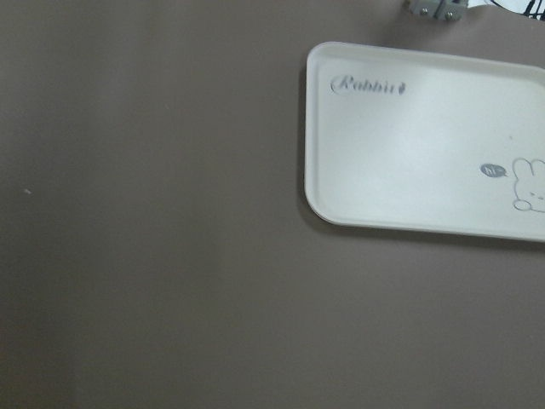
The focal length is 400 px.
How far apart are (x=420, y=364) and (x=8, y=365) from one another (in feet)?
1.102

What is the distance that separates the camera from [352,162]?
16.19 inches

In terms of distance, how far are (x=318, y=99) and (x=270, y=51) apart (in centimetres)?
8.6

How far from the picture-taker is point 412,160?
1.373 ft

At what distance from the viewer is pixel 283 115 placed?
0.429m

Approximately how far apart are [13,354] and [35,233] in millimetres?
103

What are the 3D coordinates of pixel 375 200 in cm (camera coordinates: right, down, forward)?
(10.2, -0.6, 39.5)

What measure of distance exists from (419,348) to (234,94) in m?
0.313

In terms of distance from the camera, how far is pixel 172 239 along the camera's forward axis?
0.364 m

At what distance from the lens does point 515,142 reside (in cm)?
43.9

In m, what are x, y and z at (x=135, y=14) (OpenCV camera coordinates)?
(-0.163, -0.229, 0.470)

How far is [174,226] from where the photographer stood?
1.209ft

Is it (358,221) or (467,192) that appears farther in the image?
(467,192)

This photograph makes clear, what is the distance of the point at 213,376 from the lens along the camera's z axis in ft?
1.050

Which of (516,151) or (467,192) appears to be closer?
(467,192)

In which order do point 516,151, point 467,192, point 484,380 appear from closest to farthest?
point 484,380
point 467,192
point 516,151

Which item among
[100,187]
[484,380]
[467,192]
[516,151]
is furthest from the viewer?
[516,151]

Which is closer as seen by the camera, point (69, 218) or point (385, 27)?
point (69, 218)

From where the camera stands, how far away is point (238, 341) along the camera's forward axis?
33.3cm

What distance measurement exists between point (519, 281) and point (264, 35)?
382 millimetres

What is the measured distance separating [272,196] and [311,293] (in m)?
0.101

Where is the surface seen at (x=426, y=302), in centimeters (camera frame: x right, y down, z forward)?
(13.9, 8.6, 35.9)

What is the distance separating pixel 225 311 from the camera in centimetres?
34.1
